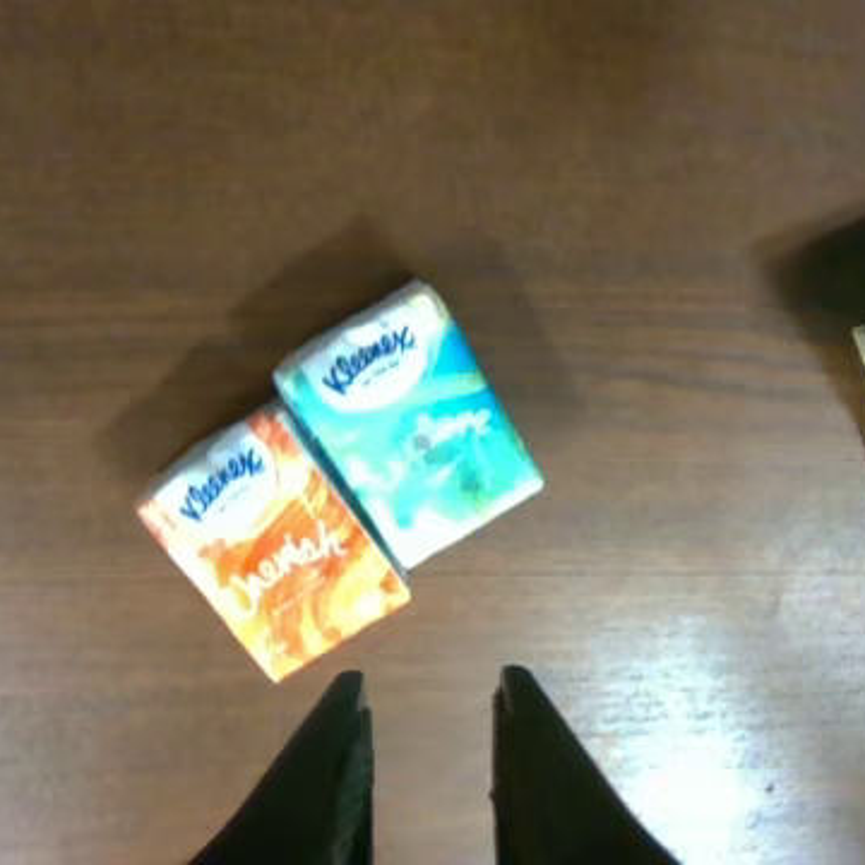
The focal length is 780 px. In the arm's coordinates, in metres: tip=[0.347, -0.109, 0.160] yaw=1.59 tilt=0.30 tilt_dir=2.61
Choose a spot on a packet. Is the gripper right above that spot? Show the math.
Packet: pixel (248, 517)
Going straight down, the gripper lands at: (360, 451)
Gap right in the picture ≈ -0.032 m
Gap up in the picture ≈ -0.019 m
Picture right, in the arm's axes = (cos(yaw), sin(yaw)) = (cos(1.59), sin(1.59)) = (-0.019, 1.000)
Picture up, in the arm's axes = (-sin(yaw), cos(yaw)) = (-1.000, -0.019)
Move = gap right × picture right + gap up × picture up = -0.032 × (-0.019, 1.000) + (-0.019) × (-1.000, -0.019) = (0.020, -0.032) m
Goal = tip + move = (0.347, -0.109) + (0.020, -0.032) = (0.367, -0.141) m
Length of the move = √(0.020² + (-0.032)²) = 0.038 m
Lined up (within 0.02 m)? 0.038 ≥ 0.02, so no
